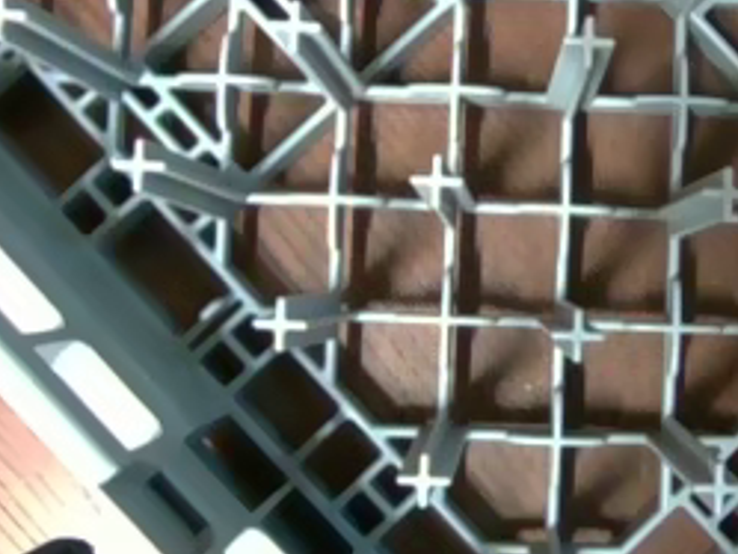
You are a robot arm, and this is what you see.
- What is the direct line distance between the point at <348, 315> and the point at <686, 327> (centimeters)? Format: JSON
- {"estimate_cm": 11.4}
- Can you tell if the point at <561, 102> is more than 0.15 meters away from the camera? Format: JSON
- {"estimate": true}
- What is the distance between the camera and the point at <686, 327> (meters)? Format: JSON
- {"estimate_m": 0.315}
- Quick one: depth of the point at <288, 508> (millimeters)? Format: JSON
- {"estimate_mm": 311}
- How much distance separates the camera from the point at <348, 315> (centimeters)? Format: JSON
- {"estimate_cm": 33.1}
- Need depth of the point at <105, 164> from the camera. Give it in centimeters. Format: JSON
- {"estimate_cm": 33.7}
